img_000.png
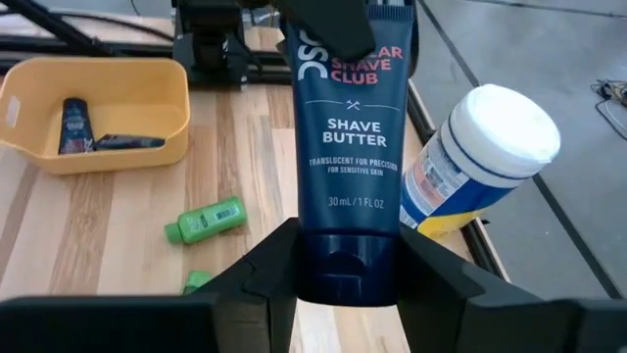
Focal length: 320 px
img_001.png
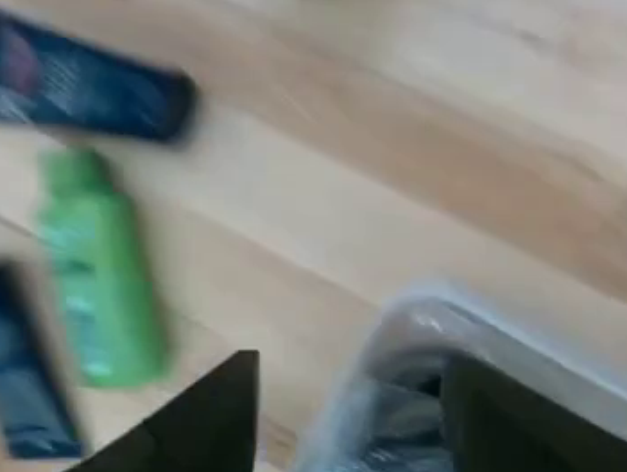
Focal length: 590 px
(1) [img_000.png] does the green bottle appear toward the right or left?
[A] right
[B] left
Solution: B
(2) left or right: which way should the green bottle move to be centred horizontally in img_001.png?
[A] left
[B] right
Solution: B
